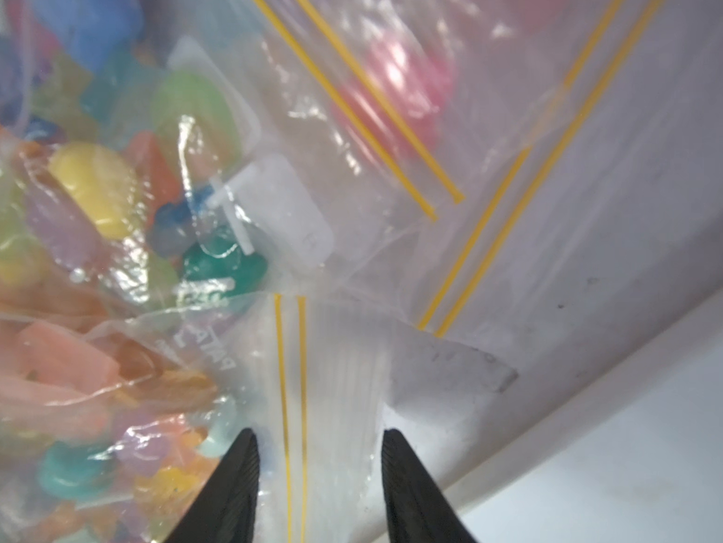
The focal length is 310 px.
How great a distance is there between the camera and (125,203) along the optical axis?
0.209 feet

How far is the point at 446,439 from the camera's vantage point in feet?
0.348

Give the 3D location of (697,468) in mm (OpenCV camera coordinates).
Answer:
(90, 50, 97)

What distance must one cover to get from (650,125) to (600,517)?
0.108 metres

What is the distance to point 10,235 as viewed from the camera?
65 millimetres

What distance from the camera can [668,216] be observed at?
76 millimetres

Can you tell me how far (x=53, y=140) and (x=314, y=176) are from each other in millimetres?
58

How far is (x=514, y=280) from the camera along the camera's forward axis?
83 millimetres

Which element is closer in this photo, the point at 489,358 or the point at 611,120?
the point at 611,120

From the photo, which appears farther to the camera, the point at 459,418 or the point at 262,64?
the point at 459,418

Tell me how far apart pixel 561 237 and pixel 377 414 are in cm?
6.9

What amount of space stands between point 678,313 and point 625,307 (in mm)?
11

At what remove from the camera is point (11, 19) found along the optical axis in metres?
0.054

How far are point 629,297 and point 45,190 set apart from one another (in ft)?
0.455

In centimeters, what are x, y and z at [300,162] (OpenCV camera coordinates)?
(-1.3, -2.2, 6.6)

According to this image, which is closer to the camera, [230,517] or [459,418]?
[230,517]

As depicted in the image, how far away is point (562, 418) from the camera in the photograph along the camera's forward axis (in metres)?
0.097

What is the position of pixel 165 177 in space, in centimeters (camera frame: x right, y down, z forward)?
(-4.4, -2.0, 6.5)

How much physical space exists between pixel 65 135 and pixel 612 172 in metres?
0.118

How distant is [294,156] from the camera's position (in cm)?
6.6

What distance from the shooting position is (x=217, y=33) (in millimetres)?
59
